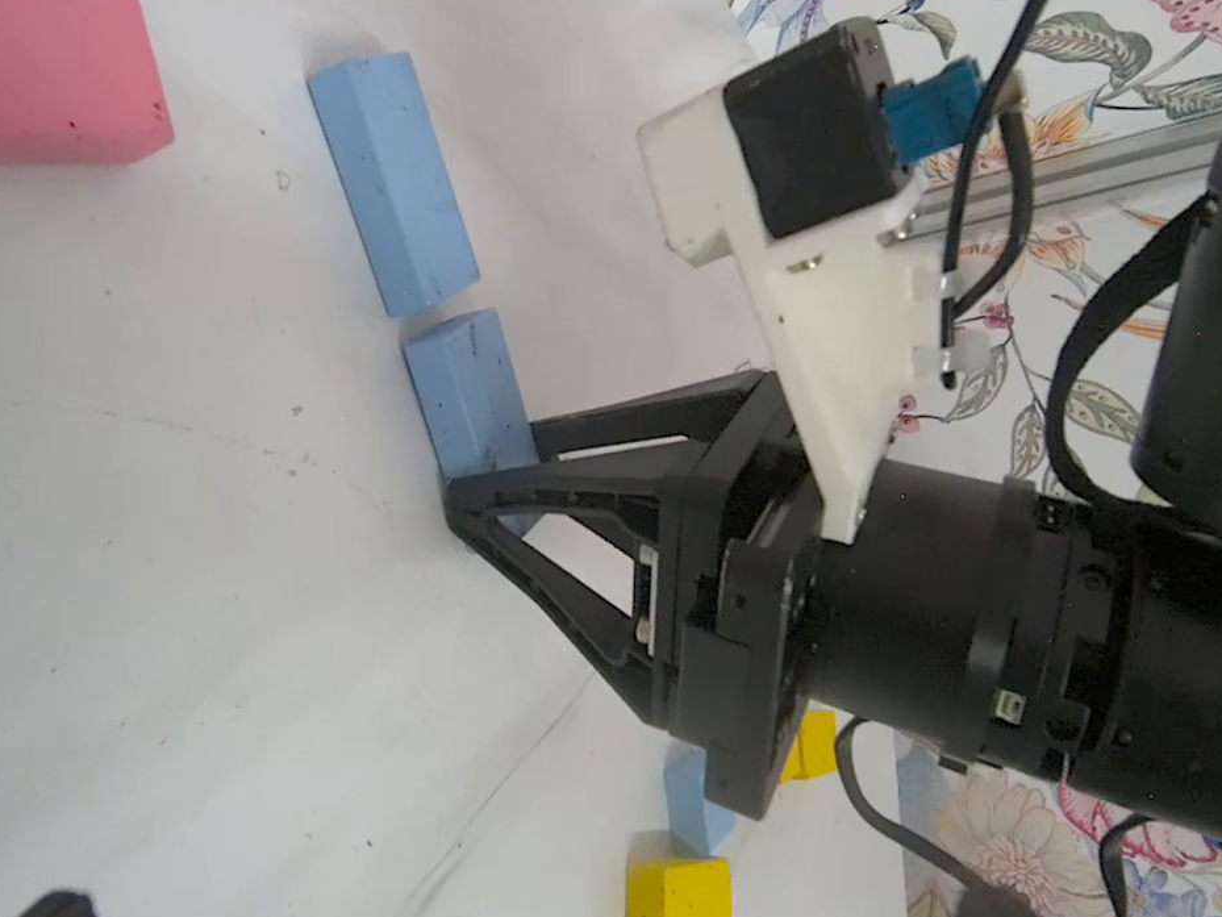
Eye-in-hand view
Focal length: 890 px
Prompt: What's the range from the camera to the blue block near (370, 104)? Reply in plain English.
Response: The camera sees the blue block near (370, 104) at a depth of 22.3 centimeters.

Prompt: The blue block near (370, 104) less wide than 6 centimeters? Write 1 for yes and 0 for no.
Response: 1

